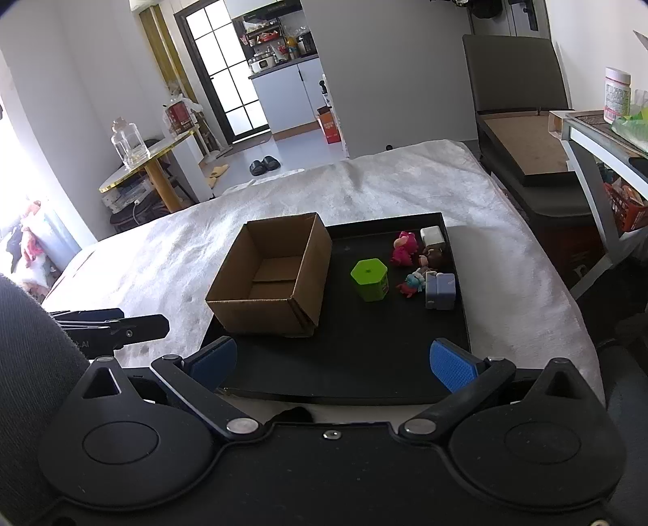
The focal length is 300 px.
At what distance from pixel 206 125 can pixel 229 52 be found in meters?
0.86

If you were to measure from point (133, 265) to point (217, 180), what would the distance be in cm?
178.1

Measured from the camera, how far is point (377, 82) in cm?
139.2

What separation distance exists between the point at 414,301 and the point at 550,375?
0.36 meters

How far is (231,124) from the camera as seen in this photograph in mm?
3011

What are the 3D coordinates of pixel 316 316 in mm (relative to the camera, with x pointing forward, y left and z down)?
(416, 23, 71)

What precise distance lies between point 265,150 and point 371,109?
1375 millimetres

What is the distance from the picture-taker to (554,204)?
493 mm

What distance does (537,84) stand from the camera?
0.66m

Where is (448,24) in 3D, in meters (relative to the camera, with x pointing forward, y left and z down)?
(1.109, -0.602, -1.260)

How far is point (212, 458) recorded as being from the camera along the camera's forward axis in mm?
45

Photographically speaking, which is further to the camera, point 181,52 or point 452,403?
point 181,52

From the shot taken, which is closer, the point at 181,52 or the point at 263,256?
the point at 263,256

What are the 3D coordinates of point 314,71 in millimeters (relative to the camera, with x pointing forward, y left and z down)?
(2259, 157, -1702)

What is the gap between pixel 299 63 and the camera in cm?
220.5

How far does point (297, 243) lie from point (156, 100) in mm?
1790

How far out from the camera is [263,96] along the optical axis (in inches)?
95.48

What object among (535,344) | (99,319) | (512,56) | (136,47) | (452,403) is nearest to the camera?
(452,403)

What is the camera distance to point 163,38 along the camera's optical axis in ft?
6.92

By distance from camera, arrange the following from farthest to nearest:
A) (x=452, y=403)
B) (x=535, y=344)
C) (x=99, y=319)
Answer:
1. (x=535, y=344)
2. (x=99, y=319)
3. (x=452, y=403)

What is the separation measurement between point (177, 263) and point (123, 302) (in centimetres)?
19.3

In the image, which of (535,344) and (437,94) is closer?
(535,344)

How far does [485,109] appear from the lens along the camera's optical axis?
0.73 m
